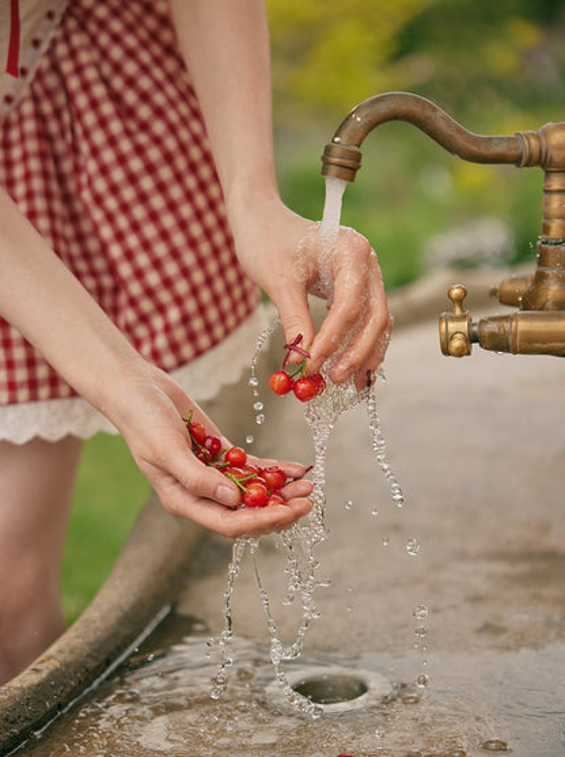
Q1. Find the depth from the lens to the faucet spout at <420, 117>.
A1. Roughly 1.39 m

